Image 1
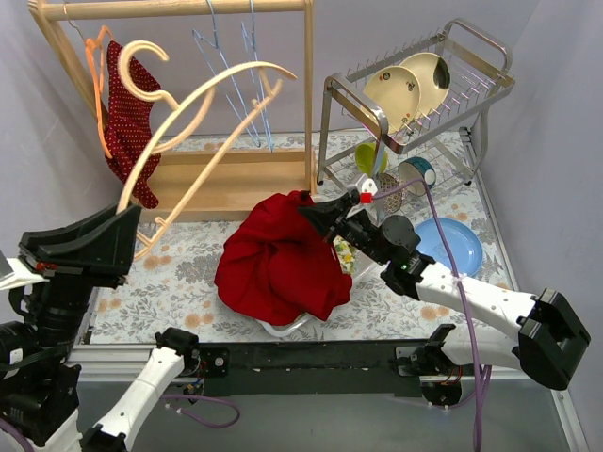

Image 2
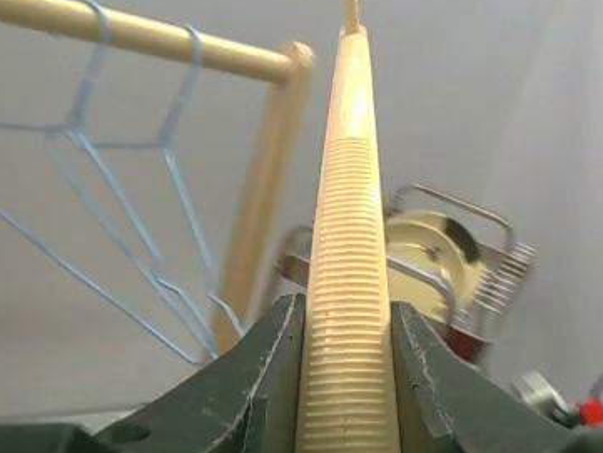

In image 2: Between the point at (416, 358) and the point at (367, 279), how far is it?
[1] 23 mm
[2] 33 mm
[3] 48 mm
2
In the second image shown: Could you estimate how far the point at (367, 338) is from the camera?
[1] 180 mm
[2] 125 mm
2
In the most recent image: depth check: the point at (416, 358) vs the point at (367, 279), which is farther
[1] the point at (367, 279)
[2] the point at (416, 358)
1
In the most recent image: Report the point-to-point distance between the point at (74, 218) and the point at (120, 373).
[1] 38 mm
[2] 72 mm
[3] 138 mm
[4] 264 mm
4
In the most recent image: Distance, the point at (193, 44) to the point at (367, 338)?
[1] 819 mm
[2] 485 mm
2
